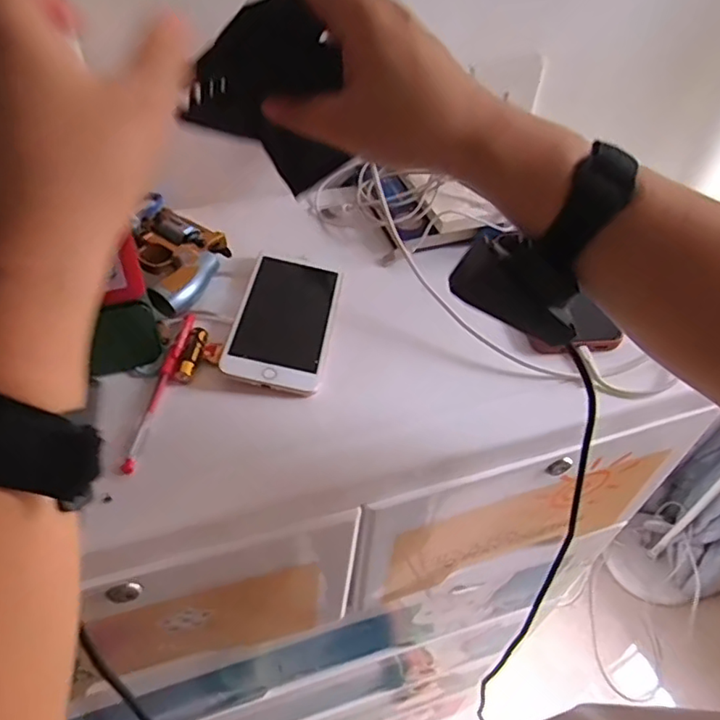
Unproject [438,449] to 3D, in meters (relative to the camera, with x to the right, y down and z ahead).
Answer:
(0.057, 0.066, 0.419)

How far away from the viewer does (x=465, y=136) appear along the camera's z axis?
0.270 m

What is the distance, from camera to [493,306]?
30.9 cm

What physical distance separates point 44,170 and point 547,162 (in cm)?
20.8

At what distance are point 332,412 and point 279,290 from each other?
12.4 cm

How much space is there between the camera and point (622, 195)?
26.9 cm

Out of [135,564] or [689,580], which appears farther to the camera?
[689,580]

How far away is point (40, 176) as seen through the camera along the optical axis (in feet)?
0.629

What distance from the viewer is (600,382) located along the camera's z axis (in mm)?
449

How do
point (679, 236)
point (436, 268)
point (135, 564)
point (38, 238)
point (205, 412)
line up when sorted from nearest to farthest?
1. point (38, 238)
2. point (679, 236)
3. point (135, 564)
4. point (205, 412)
5. point (436, 268)

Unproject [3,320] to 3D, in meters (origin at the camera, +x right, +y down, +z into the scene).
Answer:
(-0.115, -0.013, 0.184)

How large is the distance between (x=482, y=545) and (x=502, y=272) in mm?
333

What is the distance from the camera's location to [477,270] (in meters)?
0.296

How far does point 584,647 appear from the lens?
1362 millimetres

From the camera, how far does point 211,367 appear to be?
437 millimetres

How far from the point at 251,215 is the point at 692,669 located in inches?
61.44

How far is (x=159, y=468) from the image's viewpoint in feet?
1.247

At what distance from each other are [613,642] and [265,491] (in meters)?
1.475

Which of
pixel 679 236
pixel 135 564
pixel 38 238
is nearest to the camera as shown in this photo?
pixel 38 238

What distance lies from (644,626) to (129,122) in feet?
5.528

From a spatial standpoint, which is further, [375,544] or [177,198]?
[177,198]

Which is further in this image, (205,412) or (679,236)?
(205,412)

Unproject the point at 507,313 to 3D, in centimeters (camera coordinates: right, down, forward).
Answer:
(7.9, -2.5, 31.2)
